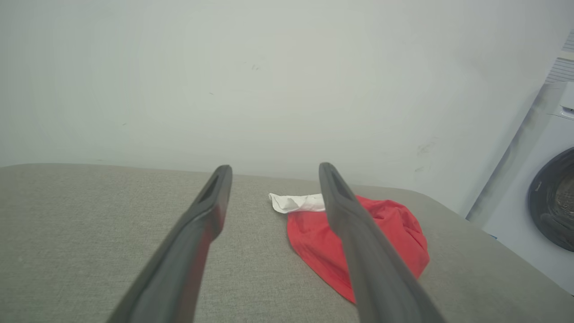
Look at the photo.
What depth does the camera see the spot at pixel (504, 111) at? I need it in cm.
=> 94.3 centimeters
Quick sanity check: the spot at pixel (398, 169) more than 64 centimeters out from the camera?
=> Yes
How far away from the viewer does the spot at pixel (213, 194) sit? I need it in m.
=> 0.085 meters
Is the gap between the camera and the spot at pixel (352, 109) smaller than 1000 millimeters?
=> Yes
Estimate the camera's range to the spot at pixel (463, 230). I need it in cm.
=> 49.5 centimeters
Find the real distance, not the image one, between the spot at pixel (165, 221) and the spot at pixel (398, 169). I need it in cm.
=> 84.9 centimeters
